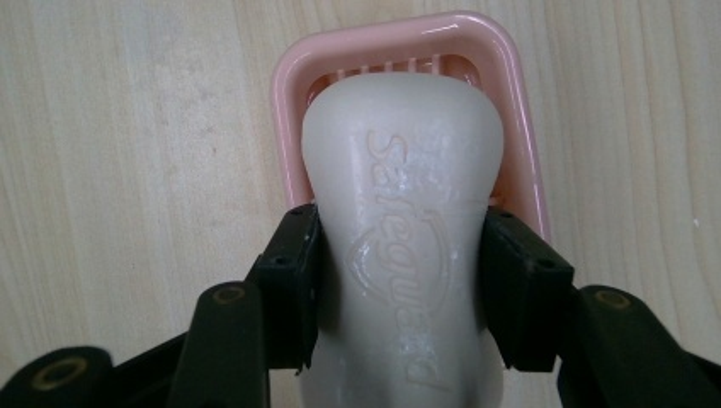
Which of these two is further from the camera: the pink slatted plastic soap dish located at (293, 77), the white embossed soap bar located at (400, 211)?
The pink slatted plastic soap dish.
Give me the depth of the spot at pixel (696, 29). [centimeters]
About 15.5 centimeters.
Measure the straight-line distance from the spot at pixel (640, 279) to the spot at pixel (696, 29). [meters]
About 0.108 meters.
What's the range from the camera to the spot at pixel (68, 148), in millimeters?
About 151 millimeters.
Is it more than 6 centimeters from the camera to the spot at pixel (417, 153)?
Yep.
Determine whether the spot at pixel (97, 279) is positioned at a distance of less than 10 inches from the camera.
Yep.
